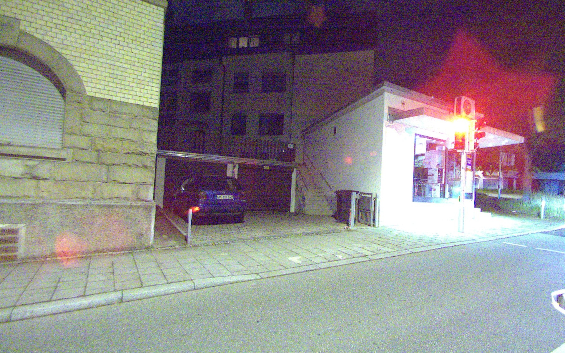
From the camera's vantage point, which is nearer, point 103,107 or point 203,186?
point 103,107

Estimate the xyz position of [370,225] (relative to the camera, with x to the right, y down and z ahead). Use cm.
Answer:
(259, 136, 880)

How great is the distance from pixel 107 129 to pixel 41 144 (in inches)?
41.2

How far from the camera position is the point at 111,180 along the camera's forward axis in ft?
17.4

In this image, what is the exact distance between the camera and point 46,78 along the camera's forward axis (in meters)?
4.95

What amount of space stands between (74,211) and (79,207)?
10 cm

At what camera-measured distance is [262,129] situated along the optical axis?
1996 centimetres

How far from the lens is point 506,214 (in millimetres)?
12091

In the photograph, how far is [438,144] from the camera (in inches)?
431

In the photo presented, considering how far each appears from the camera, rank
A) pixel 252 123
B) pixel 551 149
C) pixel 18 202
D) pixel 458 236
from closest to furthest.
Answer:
pixel 18 202 < pixel 458 236 < pixel 252 123 < pixel 551 149

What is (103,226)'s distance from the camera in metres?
5.14

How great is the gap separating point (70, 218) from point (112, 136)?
1.53 meters

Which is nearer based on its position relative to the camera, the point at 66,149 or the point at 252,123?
the point at 66,149

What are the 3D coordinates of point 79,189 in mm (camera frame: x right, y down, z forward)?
(-3544, 171, 5005)

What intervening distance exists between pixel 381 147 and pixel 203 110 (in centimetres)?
1364

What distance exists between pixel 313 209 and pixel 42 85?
30.9ft

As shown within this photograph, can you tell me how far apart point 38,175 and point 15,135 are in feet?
2.46

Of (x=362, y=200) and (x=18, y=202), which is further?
(x=362, y=200)

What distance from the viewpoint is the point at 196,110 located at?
1945 cm

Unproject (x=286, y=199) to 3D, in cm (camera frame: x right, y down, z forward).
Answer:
(7, 98, 1380)

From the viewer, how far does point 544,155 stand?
3522cm

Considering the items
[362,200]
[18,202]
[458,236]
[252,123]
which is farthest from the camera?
[252,123]

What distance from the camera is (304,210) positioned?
12104mm
